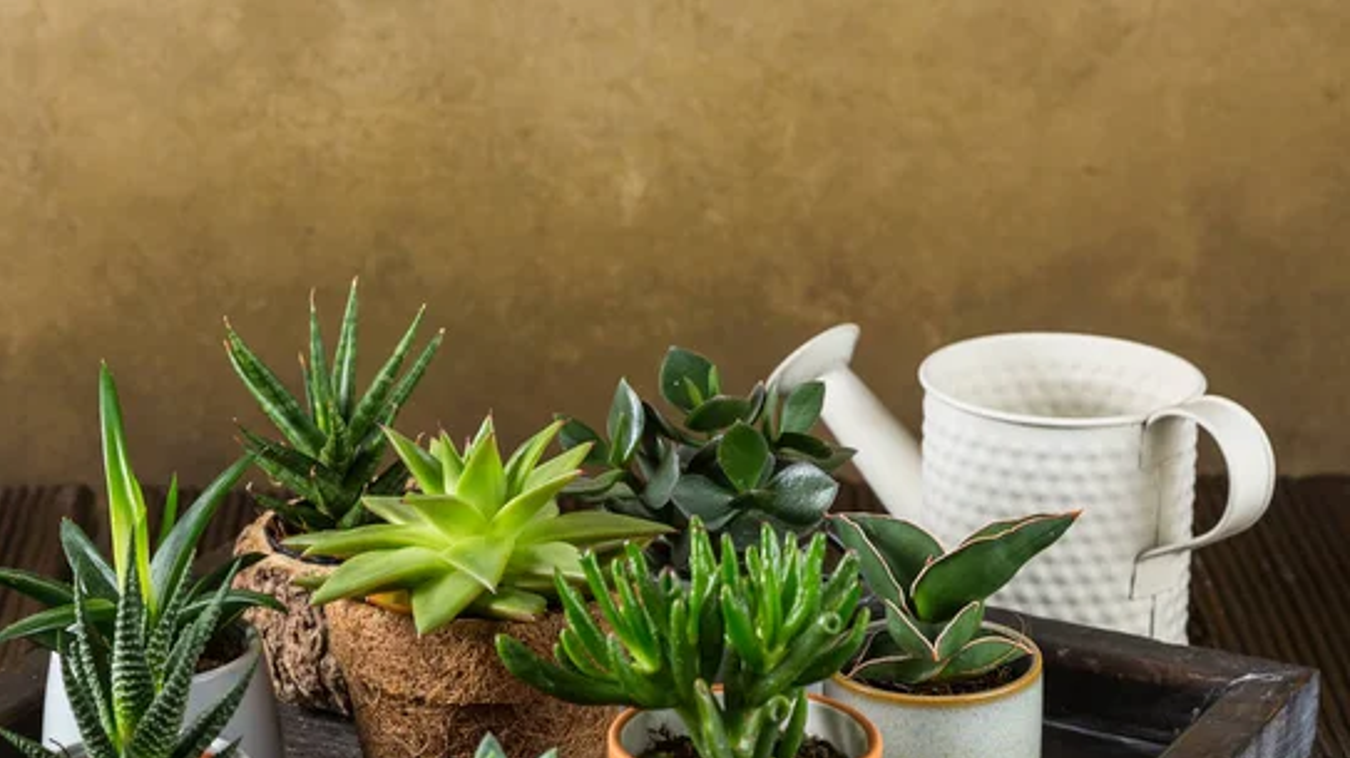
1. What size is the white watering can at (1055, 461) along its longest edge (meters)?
around 0.18 meters
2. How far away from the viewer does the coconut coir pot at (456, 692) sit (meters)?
Close to 1.16 meters.
